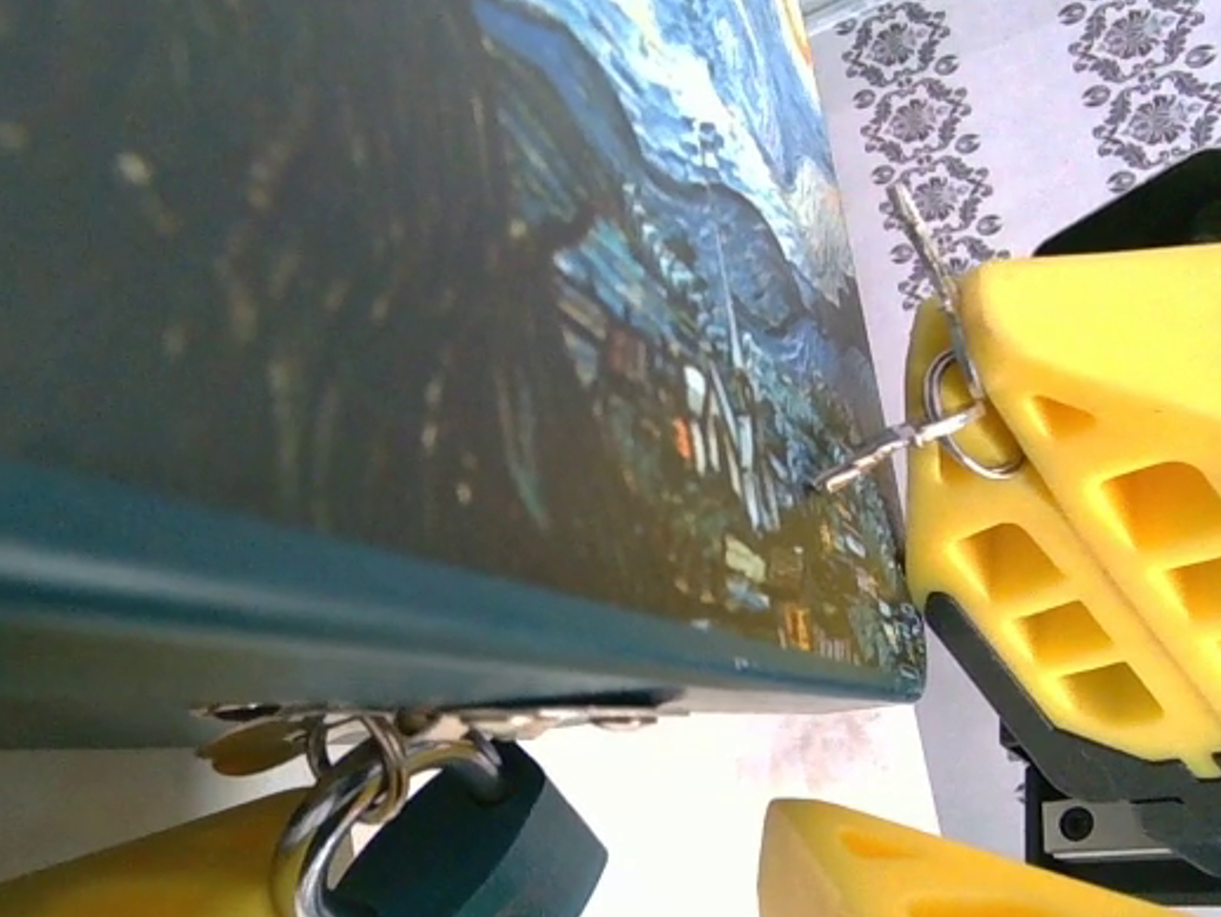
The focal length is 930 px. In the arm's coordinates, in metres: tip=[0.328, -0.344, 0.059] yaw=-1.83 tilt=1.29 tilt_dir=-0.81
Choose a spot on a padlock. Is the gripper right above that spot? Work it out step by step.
Padlock: pixel (467, 899)
Going straight down, the gripper lands at: (557, 838)
Gap right in the picture: about -0.014 m
Gap up in the picture: about -0.007 m
Picture right, in the arm's axes = (cos(yaw), sin(yaw)) = (cos(-1.83), sin(-1.83)) = (-0.256, -0.967)
Picture up, in the arm's axes = (-sin(yaw), cos(yaw)) = (0.967, -0.256)
Move = gap right * picture right + gap up * picture up = -0.014 * (-0.256, -0.967) + (-0.007) * (0.967, -0.256) = (-0.003, 0.015) m
Goal = tip + move = (0.328, -0.344) + (-0.003, 0.015) = (0.325, -0.329) m
Length of the move = sqrt((-0.003)^2 + 0.015^2) = 0.015 m
Lined up (within 0.02 m)? 0.015 < 0.02, so yes
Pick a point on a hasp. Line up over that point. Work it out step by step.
Hasp: pixel (404, 736)
Going straight down, the gripper lands at: (557, 838)
Gap right in the picture: about -0.020 m
Gap up in the picture: about 0.006 m
Picture right, in the arm's axes = (cos(yaw), sin(yaw)) = (cos(-1.83), sin(-1.83)) = (-0.256, -0.967)
Picture up, in the arm's axes = (-sin(yaw), cos(yaw)) = (0.967, -0.256)
Move = gap right * picture right + gap up * picture up = -0.020 * (-0.256, -0.967) + 0.006 * (0.967, -0.256) = (0.011, 0.018) m
Goal = tip + move = (0.328, -0.344) + (0.011, 0.018) = (0.339, -0.326) m
Length of the move = sqrt(0.011^2 + 0.018^2) = 0.021 m
Lined up to begin with (within 0.02 m)? 0.021 >= 0.02, so no
